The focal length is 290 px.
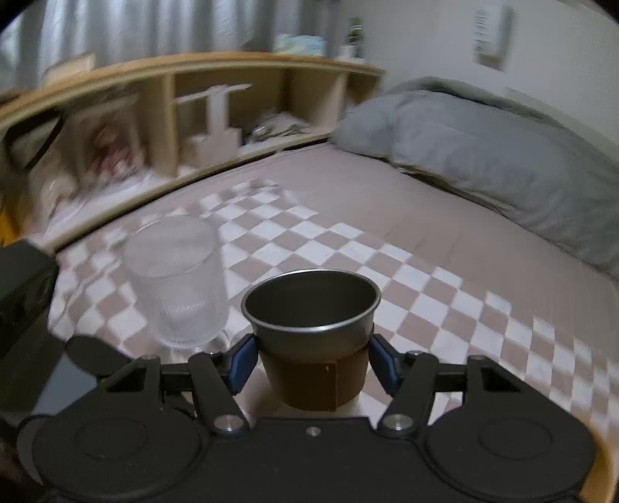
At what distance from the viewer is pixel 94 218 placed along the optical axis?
1.495ft

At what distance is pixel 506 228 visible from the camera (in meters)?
0.693

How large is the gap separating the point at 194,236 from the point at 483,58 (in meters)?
1.306

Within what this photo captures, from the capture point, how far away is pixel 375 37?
39.88 inches

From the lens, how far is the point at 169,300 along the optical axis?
162 millimetres

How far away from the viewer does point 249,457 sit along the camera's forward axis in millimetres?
45

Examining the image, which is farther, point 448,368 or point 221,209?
point 221,209

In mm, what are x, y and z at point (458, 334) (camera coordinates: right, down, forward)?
(159, 74, 288)

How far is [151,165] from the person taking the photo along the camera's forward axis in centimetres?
61.9

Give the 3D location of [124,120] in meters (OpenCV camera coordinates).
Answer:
(-0.431, -0.333, 0.479)

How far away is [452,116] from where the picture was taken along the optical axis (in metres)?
0.793

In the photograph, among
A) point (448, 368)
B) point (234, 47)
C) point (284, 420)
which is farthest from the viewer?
point (234, 47)

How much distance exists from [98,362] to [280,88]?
3.889 ft

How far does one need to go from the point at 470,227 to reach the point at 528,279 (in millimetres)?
213

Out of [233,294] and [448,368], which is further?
[233,294]

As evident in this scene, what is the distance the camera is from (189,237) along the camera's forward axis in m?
0.192

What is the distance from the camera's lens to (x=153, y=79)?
0.451 meters

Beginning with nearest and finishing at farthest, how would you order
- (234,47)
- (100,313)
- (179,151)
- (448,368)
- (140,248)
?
(448,368), (140,248), (100,313), (179,151), (234,47)

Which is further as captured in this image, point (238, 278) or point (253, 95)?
point (253, 95)

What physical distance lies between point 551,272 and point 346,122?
2.596ft

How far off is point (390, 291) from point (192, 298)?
234 millimetres

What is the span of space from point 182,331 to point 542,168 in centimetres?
100.6

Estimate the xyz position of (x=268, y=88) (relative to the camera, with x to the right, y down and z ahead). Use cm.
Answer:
(-18.5, -70.5, 96.1)
